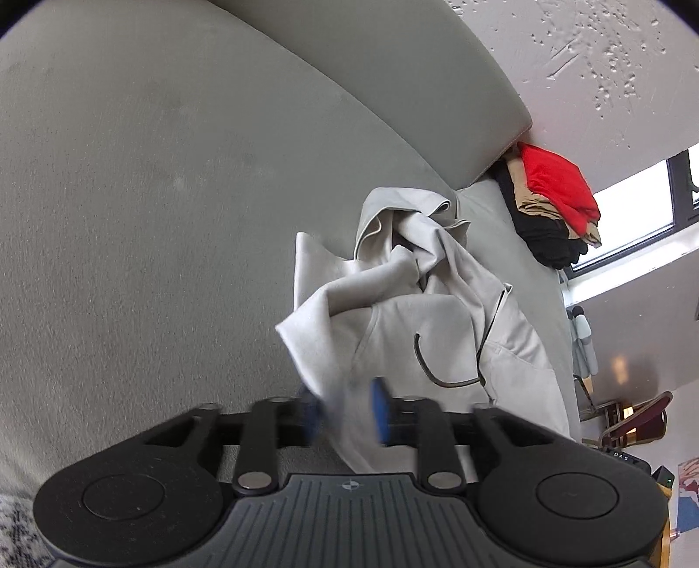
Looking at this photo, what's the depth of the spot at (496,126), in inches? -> 20.2 in.
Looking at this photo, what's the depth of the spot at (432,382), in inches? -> 8.4 in.
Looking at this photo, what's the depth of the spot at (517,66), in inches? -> 19.3 in.
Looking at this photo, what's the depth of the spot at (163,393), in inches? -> 4.5 in.
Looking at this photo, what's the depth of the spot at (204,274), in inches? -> 6.2 in.
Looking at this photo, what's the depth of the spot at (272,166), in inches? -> 9.4 in.
